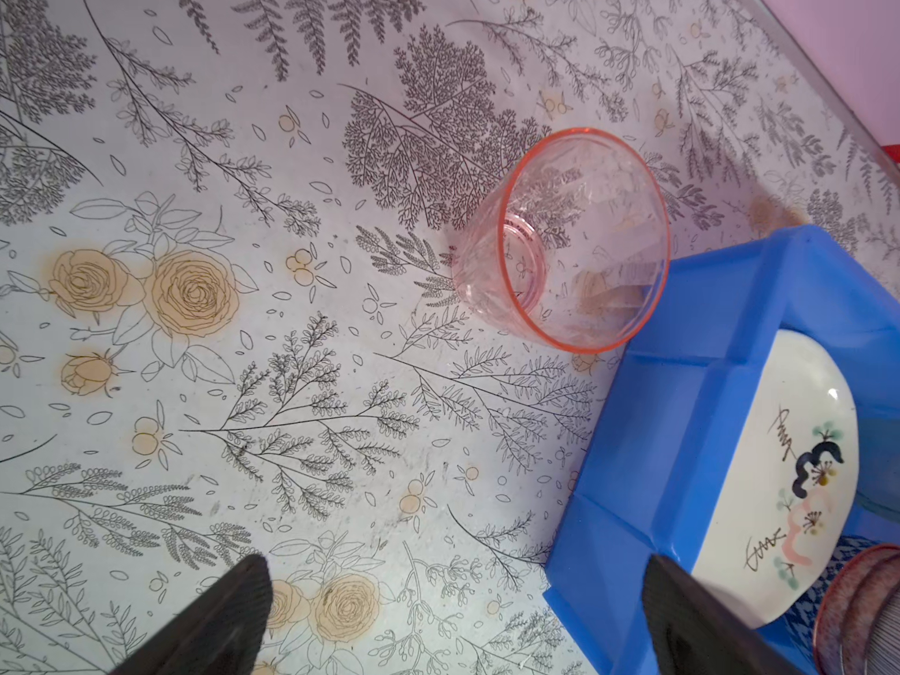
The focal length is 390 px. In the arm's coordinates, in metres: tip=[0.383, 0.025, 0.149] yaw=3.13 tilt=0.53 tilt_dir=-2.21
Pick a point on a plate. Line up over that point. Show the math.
Plate: at (789, 488)
Going straight down, the gripper lands at: (375, 438)
Offset right in the picture ≈ 0.308 m
Offset up in the picture ≈ -0.052 m
Picture right, in the arm's axes = (cos(yaw), sin(yaw)) = (cos(3.13), sin(3.13)) = (-1.000, 0.012)
Picture up, in the arm's axes = (-sin(yaw), cos(yaw)) = (-0.012, -1.000)
Move = offset right × picture right + offset up × picture up = 0.308 × (-1.000, 0.012) + (-0.052) × (-0.012, -1.000) = (-0.307, 0.056) m
Target = tip + move = (0.383, 0.025) + (-0.307, 0.056) = (0.076, 0.081) m
Distance to move = √((-0.307)² + 0.056²) = 0.312 m
Lined up already (within 0.02 m)? 0.312 ≥ 0.02, so no
